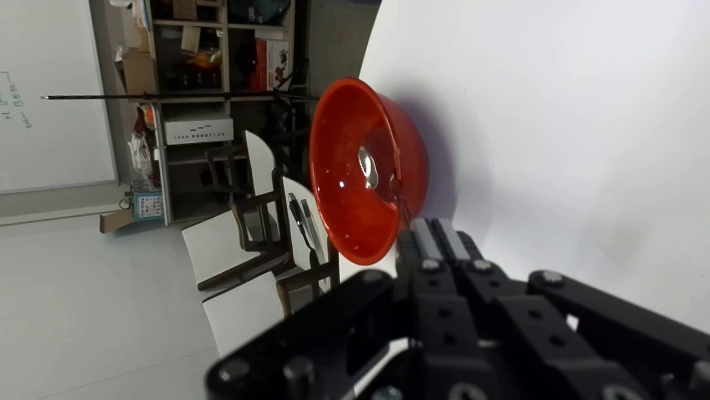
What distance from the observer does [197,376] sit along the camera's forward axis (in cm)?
153.0

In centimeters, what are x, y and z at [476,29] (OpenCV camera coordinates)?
(8.5, -11.9, 28.6)

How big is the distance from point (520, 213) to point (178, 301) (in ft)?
5.822

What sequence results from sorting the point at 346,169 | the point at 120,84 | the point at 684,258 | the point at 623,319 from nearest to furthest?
the point at 623,319, the point at 684,258, the point at 346,169, the point at 120,84

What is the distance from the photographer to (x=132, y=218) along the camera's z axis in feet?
6.419

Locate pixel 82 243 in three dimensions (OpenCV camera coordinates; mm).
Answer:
(-1244, 199, 1865)

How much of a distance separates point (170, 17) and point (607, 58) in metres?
1.883

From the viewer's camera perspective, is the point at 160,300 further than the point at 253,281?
Yes

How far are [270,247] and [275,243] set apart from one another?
26mm

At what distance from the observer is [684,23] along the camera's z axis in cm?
18.2

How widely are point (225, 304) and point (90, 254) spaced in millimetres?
755

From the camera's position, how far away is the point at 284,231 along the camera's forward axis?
1.577 m

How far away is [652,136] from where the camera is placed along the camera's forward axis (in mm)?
200

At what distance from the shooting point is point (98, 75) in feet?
6.119

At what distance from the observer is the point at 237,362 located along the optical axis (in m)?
0.085

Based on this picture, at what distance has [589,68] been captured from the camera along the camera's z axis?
0.727 feet

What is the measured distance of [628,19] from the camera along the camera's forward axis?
0.662ft

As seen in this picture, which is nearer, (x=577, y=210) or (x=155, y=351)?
(x=577, y=210)

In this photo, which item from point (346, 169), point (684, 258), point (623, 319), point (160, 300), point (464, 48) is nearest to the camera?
point (623, 319)

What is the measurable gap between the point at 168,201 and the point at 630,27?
201.5 centimetres

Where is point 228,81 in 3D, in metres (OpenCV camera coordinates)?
(-0.589, -0.555, 1.911)

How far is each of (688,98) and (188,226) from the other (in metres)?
2.124

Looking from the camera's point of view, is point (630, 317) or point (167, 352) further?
point (167, 352)
